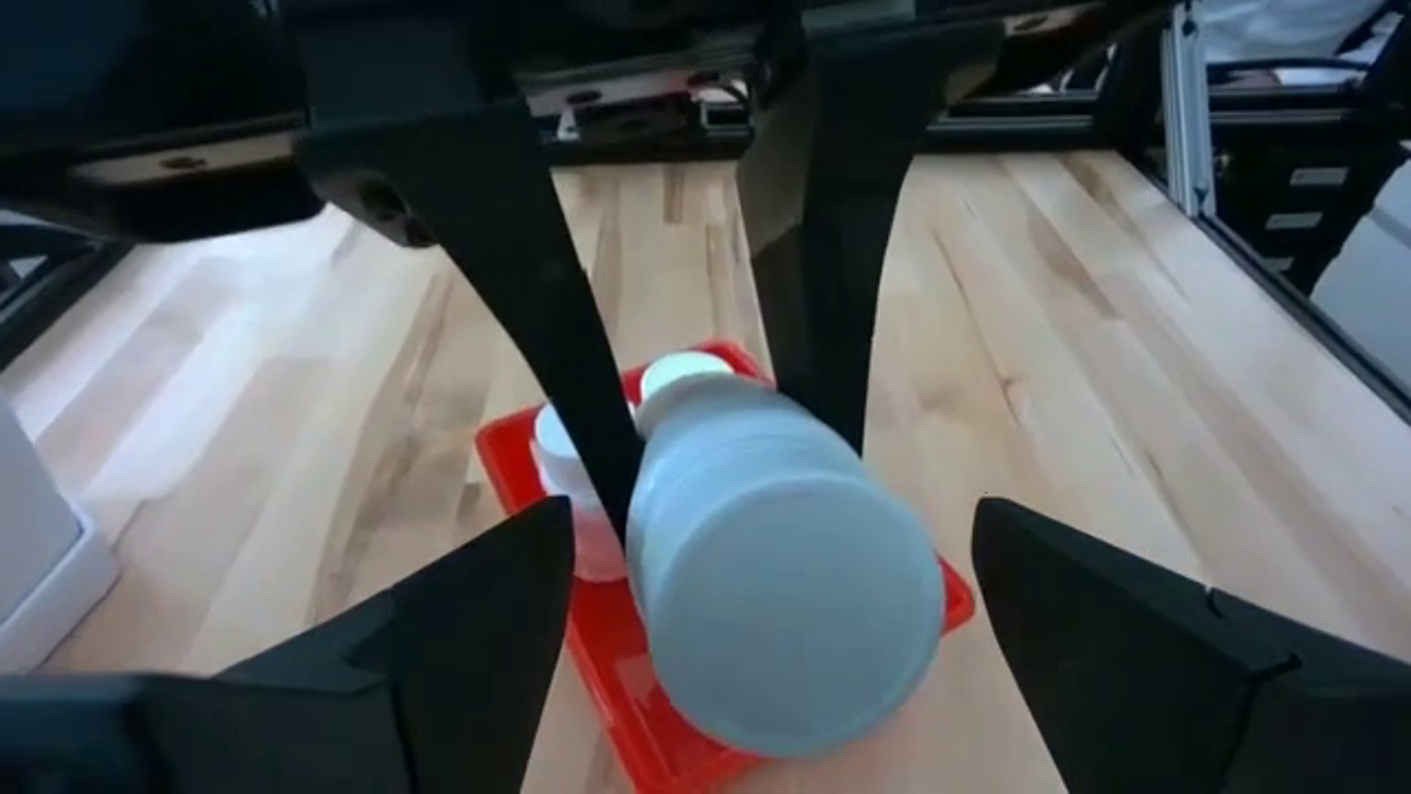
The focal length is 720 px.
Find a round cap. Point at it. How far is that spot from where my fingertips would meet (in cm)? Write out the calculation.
Where the fingertips would meet: pixel (777, 528), depth ≈ 11.0 cm
Round cap: pixel (796, 607), depth ≈ 8.4 cm
Forward = object depth - fingertip depth = 8.4 - 11.0 = -2.6 cm
Right of the fingertips ≈ 0.0 cm
Down from the fingertips ≈ 0.5 cm
Total distance = √(forward² + right² + down²) = √((-2.6)² + 0.0² + 0.5²) = 2.6 cm
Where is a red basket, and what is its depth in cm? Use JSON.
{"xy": [673, 759], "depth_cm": 22.7}
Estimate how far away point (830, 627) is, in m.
0.086
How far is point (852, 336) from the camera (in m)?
0.123
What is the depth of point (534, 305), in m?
0.108
